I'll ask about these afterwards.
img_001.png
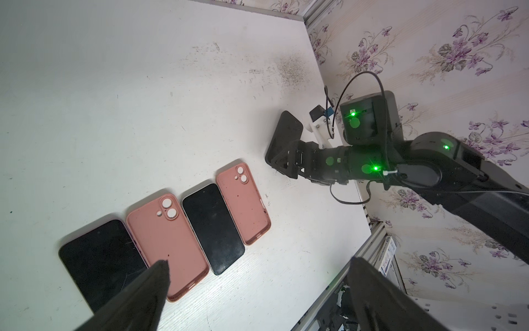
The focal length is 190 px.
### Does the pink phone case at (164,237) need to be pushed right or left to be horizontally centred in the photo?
right

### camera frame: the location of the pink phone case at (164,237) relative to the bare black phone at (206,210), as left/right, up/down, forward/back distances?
left 0.058 meters, down 0.031 meters and back 0.038 meters

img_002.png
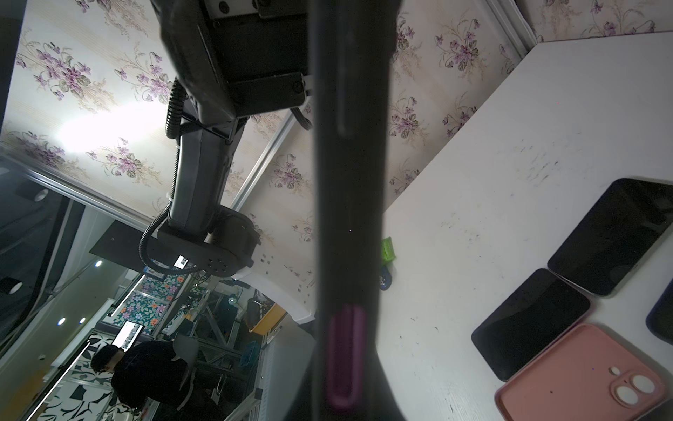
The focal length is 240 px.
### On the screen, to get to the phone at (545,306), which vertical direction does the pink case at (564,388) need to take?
up

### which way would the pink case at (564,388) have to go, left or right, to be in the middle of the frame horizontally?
left

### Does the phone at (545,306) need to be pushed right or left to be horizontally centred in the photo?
left

